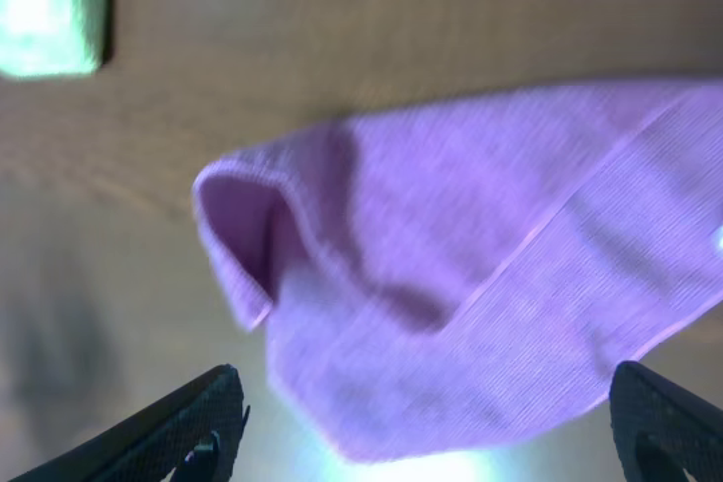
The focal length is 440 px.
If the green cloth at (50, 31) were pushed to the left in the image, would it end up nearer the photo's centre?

no

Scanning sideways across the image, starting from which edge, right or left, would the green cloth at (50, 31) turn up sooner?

left

